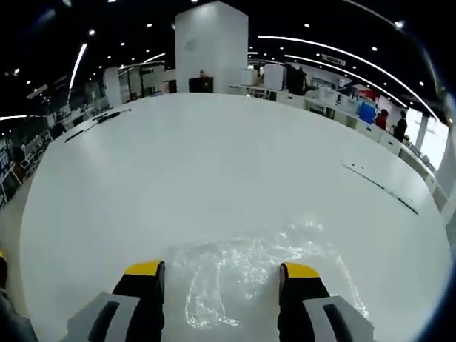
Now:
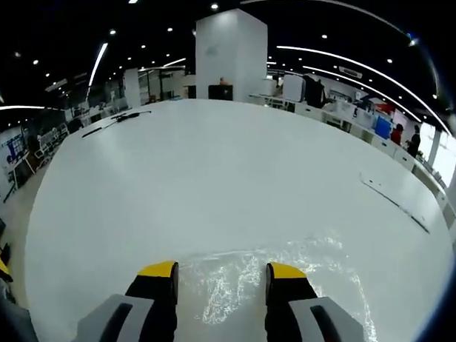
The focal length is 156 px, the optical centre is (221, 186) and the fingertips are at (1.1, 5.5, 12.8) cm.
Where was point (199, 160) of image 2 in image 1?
[179, 154]
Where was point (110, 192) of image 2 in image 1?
[96, 193]
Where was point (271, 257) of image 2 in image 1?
[248, 244]
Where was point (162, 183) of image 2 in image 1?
[145, 181]
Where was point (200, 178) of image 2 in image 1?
[181, 172]
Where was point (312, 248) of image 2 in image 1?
[291, 232]
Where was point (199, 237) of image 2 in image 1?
[183, 229]
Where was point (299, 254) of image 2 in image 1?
[276, 239]
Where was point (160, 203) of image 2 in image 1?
[144, 201]
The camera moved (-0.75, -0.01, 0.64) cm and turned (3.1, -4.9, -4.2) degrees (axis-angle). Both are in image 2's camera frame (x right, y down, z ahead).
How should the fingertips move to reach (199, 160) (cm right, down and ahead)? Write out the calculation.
Match in image 1: (179, 154)
Lens distortion: small
Without the rotation = (179, 154) rotated by (-3.1, 4.9, 4.2) degrees = (195, 161)
Shift in x = 195 - 199 = -4 px, too small to triangulate
Depth: about 28.4 cm
Right of the camera: about -4.1 cm
Down from the camera: about -4.9 cm
From the fingertips = (right, down, depth) - fingertips = (-4.1, -4.9, 28.4) - (1.1, 5.5, 12.8) = (-5.2, -10.4, 15.6) cm
Would closing now pinch that exact spot? no
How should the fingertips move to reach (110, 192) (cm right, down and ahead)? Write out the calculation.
Match in image 1: (96, 193)
Lens distortion: too large to triangulate
Depth: about 20.4 cm
Right of the camera: about -17.8 cm
Down from the camera: about 0.9 cm
From the fingertips = (right, down, depth) - fingertips = (-17.8, 0.9, 20.4) - (1.1, 5.5, 12.8) = (-18.9, -4.6, 7.6) cm
Would closing now pinch that exact spot? no
